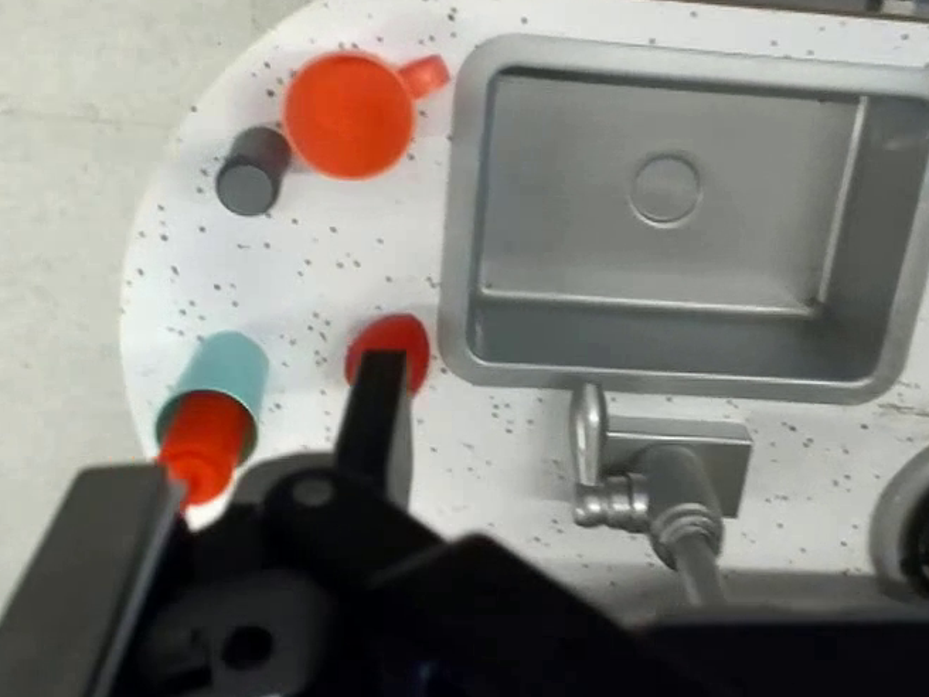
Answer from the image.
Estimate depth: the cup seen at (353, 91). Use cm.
Its depth is about 44.7 centimetres.
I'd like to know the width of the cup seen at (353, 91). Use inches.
Around 2.2 inches across.
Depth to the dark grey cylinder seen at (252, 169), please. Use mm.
That's 445 millimetres.
